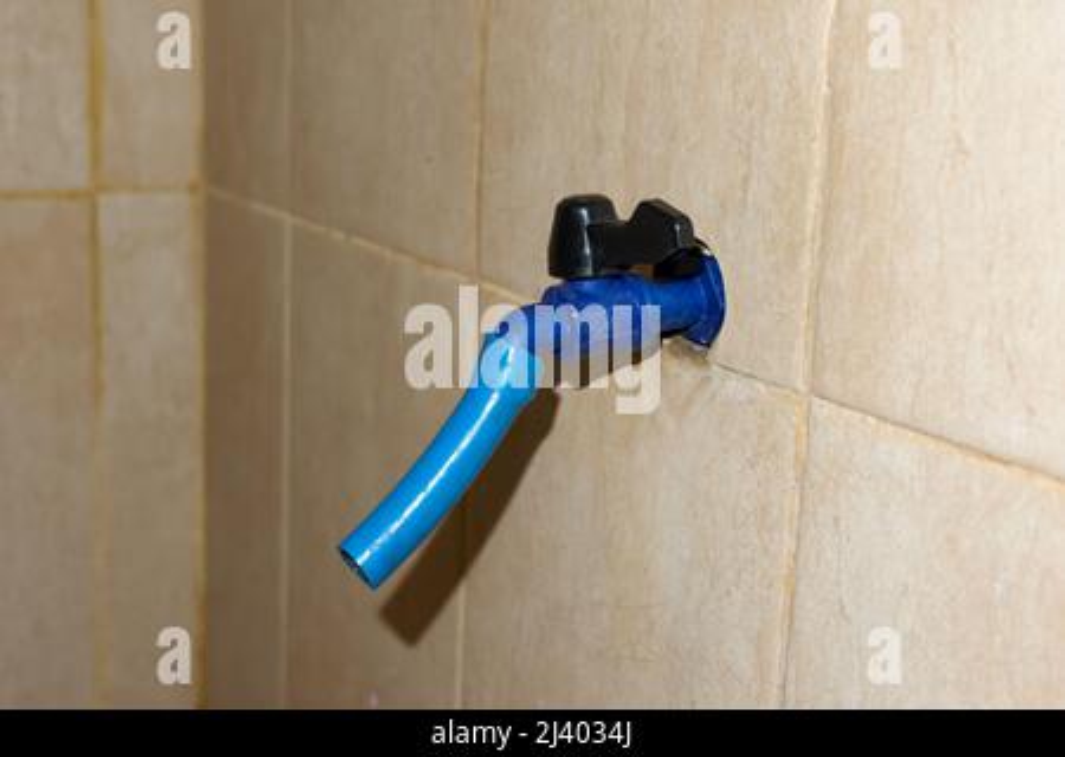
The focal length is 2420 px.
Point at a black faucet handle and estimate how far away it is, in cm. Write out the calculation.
Pixel: (621, 240)
Edges: (552, 237), (704, 247)
Apparent size = sqrt((704 - 552)**2 + (247 - 237)**2) = 152 px
Physical size ~ 6.0 cm
Distance = focal length * physical size / apparent size = 2420 * 6.0 / 152 = 95.5 cm
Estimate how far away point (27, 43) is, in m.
1.379
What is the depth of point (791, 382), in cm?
94.3
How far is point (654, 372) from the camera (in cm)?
102.4
